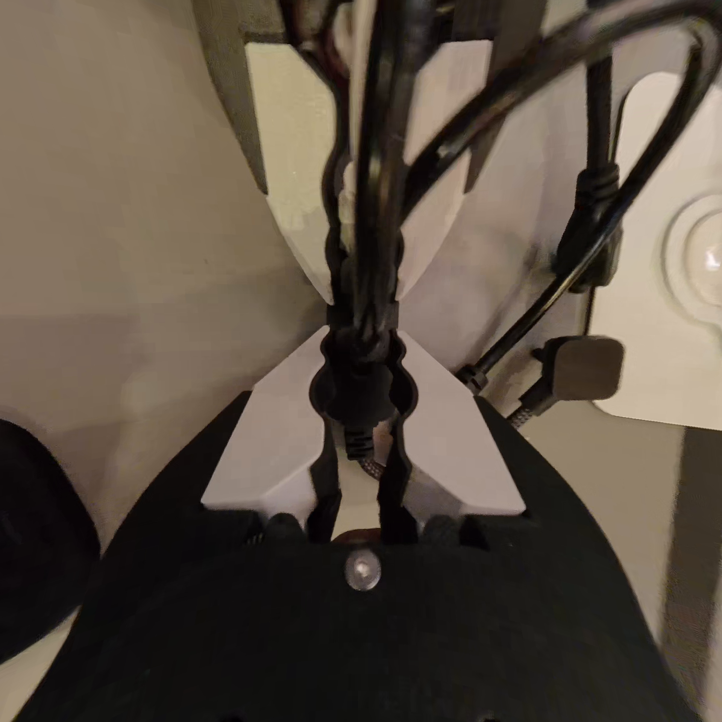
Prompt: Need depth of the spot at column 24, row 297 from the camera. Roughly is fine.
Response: The depth is 16 centimetres.

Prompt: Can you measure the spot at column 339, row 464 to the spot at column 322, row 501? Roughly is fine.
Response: It comes to 2 centimetres.

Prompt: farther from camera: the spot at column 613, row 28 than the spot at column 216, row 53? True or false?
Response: False.

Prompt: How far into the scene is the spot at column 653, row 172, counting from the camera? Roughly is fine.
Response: That's 12 centimetres.

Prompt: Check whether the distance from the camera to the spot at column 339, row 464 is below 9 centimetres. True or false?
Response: False.

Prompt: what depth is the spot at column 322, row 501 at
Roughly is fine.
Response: Approximately 18 centimetres.

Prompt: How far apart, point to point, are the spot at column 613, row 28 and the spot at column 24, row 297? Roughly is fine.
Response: approx 25 centimetres

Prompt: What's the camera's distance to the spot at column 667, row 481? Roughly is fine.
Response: 21 centimetres from the camera.

